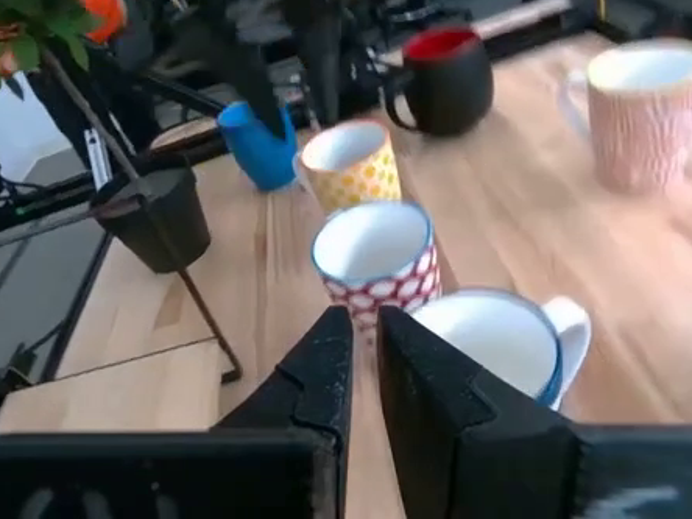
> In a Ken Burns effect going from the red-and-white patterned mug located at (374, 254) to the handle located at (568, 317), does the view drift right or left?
right
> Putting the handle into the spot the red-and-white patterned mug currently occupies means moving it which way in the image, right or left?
left
